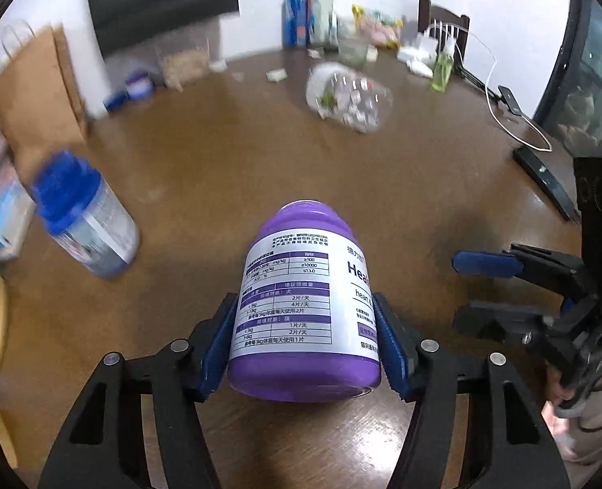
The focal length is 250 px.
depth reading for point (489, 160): 10 inches
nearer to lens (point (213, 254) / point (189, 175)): point (213, 254)
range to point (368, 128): 11 inches
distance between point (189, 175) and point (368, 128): 8 inches
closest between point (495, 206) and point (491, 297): point (491, 297)
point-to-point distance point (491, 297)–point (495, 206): 5 inches
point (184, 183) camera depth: 9 inches
